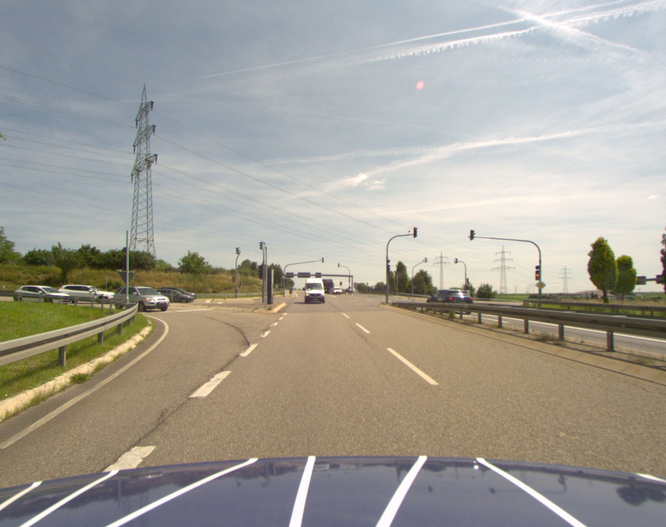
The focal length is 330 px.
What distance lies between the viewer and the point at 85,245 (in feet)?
178

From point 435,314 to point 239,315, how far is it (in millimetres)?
11443

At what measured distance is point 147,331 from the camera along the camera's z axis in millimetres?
11553

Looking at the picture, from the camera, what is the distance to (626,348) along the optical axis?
9.44 m

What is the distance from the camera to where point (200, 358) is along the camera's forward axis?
772cm

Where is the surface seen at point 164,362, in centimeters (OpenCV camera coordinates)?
(-395, 229, 721)

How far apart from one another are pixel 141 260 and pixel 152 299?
42.7m

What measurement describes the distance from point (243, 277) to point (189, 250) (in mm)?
12073

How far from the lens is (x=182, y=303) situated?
3007 centimetres

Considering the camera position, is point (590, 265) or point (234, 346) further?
point (590, 265)

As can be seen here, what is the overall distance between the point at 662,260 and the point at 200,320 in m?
54.4

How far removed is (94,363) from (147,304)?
15375 millimetres

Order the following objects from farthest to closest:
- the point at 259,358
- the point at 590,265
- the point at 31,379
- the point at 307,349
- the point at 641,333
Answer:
the point at 590,265 > the point at 307,349 > the point at 259,358 > the point at 641,333 > the point at 31,379

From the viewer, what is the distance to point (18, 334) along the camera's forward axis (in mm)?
9622

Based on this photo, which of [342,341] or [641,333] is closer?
[641,333]

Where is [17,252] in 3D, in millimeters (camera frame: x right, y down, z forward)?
(-51387, -1749, 50233)

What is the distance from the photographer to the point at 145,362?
724cm

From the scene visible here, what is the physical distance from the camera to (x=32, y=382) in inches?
189

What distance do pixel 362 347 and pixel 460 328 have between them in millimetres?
4937

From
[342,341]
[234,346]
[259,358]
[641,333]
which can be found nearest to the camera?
[641,333]

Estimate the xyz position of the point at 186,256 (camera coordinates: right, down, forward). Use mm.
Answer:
(-30096, -1292, 65205)

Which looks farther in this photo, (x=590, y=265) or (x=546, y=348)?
(x=590, y=265)

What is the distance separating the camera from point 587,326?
288 inches
